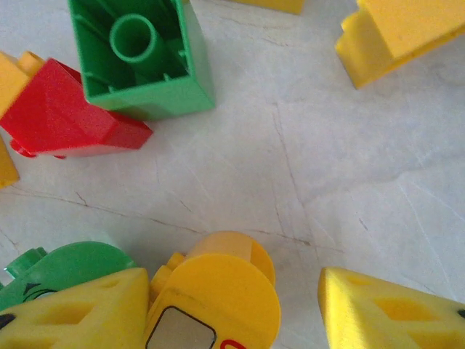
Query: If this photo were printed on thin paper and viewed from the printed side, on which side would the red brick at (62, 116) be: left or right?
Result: left
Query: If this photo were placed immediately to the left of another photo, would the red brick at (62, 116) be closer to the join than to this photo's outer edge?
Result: no
